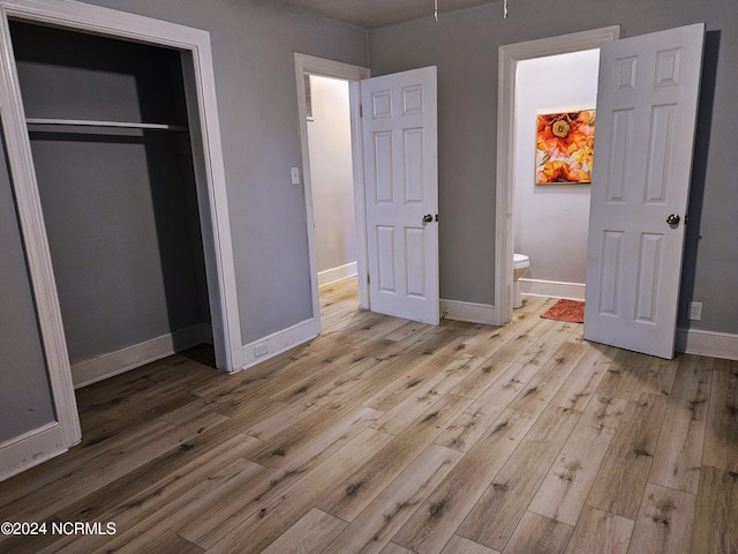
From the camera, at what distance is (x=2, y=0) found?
2.05 meters

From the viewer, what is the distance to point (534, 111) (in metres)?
4.55

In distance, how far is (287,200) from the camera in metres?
3.53

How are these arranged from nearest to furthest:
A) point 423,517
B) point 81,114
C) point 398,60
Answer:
point 423,517
point 81,114
point 398,60

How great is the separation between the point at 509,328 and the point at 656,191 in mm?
1454

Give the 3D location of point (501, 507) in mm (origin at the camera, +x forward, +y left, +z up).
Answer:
(1896, -515, -898)

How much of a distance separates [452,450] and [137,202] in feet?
8.68

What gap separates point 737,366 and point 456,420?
192cm

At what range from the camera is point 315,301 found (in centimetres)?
384

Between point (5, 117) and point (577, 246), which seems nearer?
point (5, 117)

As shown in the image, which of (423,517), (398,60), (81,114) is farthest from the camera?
(398,60)

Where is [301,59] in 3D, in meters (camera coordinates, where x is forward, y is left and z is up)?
(3.50, 0.49, 1.56)

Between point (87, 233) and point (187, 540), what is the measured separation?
2.15 metres

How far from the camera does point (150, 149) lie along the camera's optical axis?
11.2 ft

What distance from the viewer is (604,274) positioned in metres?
3.37

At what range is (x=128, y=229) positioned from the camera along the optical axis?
132 inches

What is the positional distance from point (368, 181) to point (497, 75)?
4.31 feet

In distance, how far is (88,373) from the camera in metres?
3.17

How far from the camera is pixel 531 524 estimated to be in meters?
1.80

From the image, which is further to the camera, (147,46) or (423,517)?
(147,46)

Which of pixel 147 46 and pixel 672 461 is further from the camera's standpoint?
pixel 147 46

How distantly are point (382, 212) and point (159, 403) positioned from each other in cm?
228

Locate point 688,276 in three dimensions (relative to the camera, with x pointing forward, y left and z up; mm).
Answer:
(3199, -2108, 4)
